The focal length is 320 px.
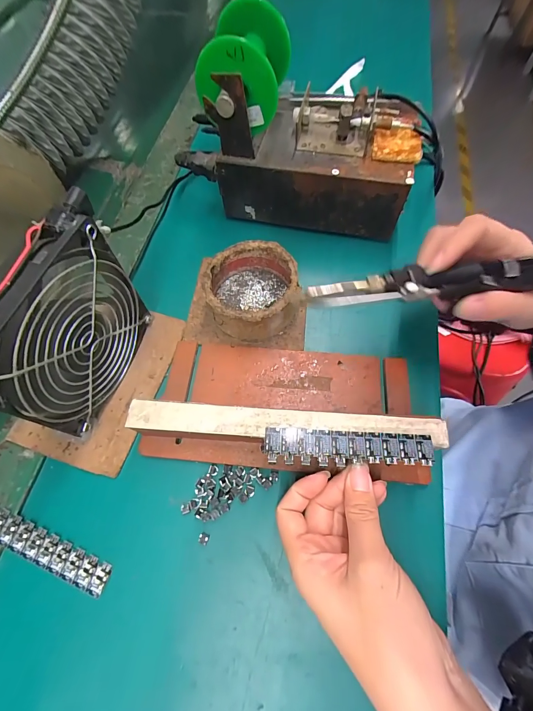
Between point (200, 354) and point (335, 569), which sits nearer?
point (335, 569)

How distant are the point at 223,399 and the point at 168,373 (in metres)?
0.057

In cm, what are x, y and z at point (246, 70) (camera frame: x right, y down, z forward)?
(-1.6, -22.5, 24.9)

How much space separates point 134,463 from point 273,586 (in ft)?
0.434

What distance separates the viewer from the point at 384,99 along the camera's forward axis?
11.92 inches

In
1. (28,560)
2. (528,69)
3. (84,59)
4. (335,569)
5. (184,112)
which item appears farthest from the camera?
(528,69)

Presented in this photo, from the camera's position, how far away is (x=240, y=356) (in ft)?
0.908

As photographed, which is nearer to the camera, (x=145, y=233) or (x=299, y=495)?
(x=299, y=495)

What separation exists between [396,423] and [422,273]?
0.101m

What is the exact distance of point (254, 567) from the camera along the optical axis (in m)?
0.216

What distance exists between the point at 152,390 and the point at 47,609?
15.9 cm

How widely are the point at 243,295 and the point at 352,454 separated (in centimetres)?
17.6

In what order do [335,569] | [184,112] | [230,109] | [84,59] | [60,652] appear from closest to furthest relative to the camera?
[335,569], [60,652], [230,109], [84,59], [184,112]

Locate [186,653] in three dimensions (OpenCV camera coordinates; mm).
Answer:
(-50, 186, 197)

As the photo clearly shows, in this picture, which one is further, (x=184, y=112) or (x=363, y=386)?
(x=184, y=112)

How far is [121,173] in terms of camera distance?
0.400 metres

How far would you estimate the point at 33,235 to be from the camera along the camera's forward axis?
7.15 inches

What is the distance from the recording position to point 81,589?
0.698 ft

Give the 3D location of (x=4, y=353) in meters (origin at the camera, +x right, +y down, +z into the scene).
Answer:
(-0.137, -0.001, 0.165)

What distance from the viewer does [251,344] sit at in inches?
11.21

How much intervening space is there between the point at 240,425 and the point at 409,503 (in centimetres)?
14.0

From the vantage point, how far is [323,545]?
18.9 centimetres

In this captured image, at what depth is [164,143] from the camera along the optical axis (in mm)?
411
